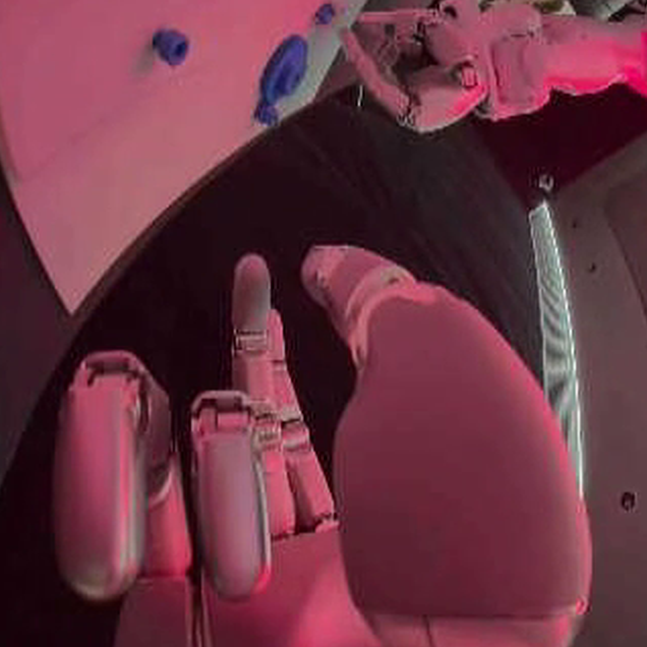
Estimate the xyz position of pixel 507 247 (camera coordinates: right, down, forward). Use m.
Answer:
(1.353, -0.494, 1.756)

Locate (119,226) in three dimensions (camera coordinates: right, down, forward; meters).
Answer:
(-0.156, -0.063, 0.177)

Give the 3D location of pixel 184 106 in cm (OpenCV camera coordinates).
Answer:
(-10.1, -12.7, 16.6)

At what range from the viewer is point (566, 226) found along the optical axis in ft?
6.344

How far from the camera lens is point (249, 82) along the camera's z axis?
0.715 ft

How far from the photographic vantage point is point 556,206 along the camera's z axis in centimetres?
213.4

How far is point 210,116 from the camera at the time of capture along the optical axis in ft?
0.669

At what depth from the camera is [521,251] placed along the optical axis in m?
1.992

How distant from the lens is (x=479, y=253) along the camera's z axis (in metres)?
1.386

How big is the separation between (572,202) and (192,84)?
3.156m

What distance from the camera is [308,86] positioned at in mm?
349

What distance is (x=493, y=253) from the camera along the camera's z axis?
153.3 centimetres

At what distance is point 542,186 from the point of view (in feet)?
7.448
